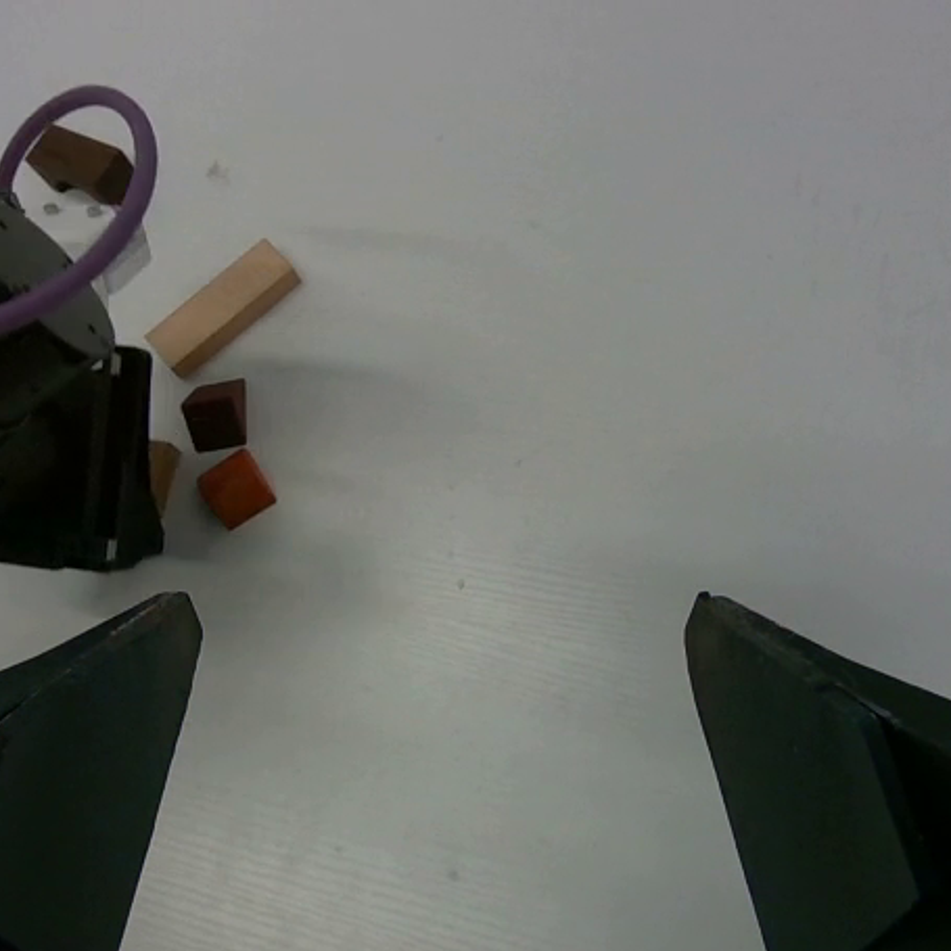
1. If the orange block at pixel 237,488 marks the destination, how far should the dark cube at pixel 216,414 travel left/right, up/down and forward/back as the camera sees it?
0.014 m to the right / 0.039 m down / 0.014 m back
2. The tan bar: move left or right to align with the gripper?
right
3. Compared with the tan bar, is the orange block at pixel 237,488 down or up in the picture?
down
